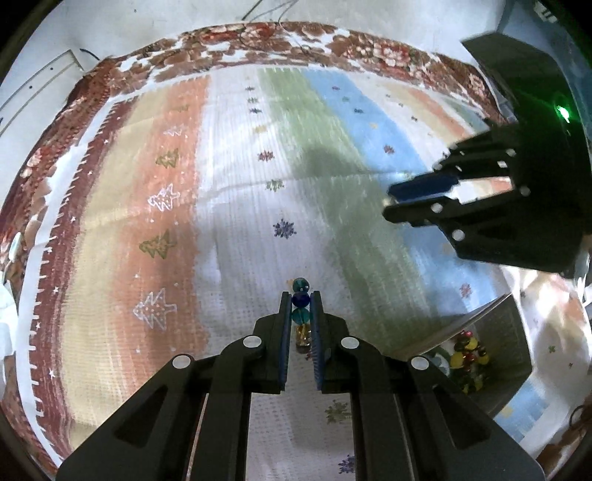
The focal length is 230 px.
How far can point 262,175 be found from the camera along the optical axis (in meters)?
0.26

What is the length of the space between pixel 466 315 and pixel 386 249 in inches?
4.93

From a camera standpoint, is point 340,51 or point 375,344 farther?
point 340,51

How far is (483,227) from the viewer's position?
96mm

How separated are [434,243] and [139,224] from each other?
0.35 metres

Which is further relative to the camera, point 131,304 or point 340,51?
point 340,51

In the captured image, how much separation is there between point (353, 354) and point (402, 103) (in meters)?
0.58

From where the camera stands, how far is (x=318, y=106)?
362 mm

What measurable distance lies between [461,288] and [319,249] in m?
0.18

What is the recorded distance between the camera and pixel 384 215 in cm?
16.7

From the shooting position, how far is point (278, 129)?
0.31 meters

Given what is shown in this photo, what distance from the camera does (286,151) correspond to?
28.7 centimetres

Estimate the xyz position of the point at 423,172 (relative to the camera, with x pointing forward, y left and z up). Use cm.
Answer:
(30.8, -19.5, 11.3)

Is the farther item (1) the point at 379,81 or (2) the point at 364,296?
(1) the point at 379,81

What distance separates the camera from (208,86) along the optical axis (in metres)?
0.38

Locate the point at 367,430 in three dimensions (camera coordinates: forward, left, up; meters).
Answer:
(0.041, -0.017, -0.046)

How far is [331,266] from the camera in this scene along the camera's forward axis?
0.22 meters

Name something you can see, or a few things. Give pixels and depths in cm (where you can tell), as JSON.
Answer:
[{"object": "striped tablecloth", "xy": [237, 207], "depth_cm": 23.5}, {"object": "green indicator light", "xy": [562, 111]}, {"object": "grey storage box", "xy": [492, 355]}]
